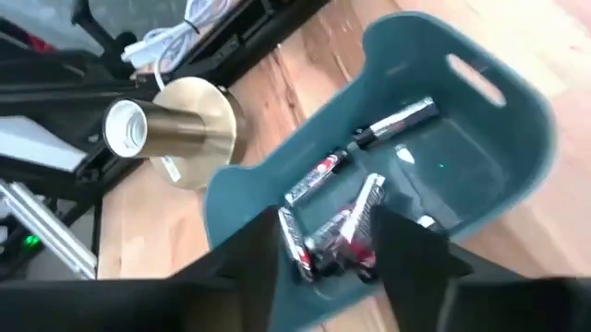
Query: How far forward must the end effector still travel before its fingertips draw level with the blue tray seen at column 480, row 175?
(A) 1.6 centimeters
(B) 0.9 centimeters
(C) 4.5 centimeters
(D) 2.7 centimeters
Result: (C)
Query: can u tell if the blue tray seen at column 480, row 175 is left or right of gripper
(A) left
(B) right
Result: (B)
